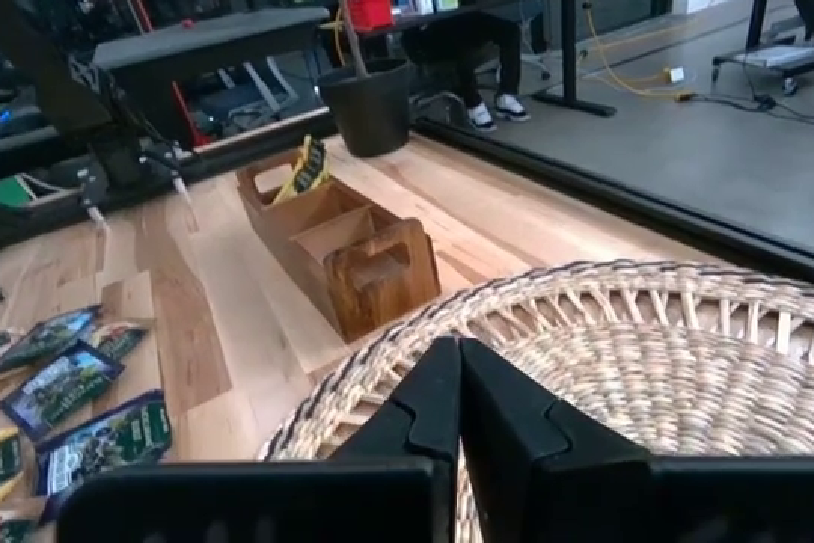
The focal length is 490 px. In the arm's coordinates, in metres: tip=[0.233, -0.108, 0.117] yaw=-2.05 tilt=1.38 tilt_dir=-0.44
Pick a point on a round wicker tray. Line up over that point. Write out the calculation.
Round wicker tray: pixel (721, 361)
Where the gripper would land: below the picture
Error right in the picture ≈ 0.124 m
Error up in the picture ≈ 0.108 m
Picture right, in the arm's axes = (cos(yaw), sin(yaw)) = (cos(-2.05), sin(-2.05)) = (-0.461, -0.887)
Picture up, in the arm's axes = (-sin(yaw), cos(yaw)) = (0.887, -0.461)
Move = error right × picture right + error up × picture up = 0.124 × (-0.461, -0.887) + 0.108 × (0.887, -0.461) = (0.039, -0.160) m
Target = tip + move = (0.233, -0.108) + (0.039, -0.160) = (0.272, -0.268) m
Length of the move = √(0.039² + (-0.160)²) = 0.165 m
Lined up to begin with (within 0.02 m)? 0.165 ≥ 0.02, so no
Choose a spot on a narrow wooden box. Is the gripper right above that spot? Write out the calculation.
Narrow wooden box: pixel (353, 251)
Where the gripper would land: below the picture
Error right in the picture ≈ -0.066 m
Error up in the picture ≈ 0.184 m
Picture right, in the arm's axes = (cos(yaw), sin(yaw)) = (cos(-2.05), sin(-2.05)) = (-0.461, -0.887)
Picture up, in the arm's axes = (-sin(yaw), cos(yaw)) = (0.887, -0.461)
Move = error right × picture right + error up × picture up = -0.066 × (-0.461, -0.887) + 0.184 × (0.887, -0.461) = (0.194, -0.026) m
Target = tip + move = (0.233, -0.108) + (0.194, -0.026) = (0.427, -0.134) m
Length of the move = √(0.194² + (-0.026)²) = 0.196 m
Lined up (within 0.02 m)? 0.196 ≥ 0.02, so no
